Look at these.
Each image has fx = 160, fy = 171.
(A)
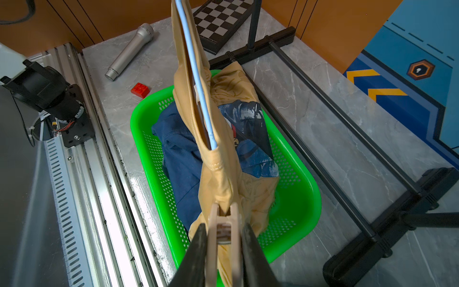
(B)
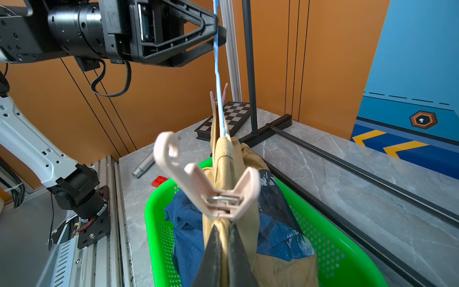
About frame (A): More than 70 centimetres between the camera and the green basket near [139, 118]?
no
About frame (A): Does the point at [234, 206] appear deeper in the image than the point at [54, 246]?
no
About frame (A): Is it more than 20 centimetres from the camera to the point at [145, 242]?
yes
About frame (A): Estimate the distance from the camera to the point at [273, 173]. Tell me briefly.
31.2 centimetres from the camera.
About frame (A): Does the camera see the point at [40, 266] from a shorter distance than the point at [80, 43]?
yes
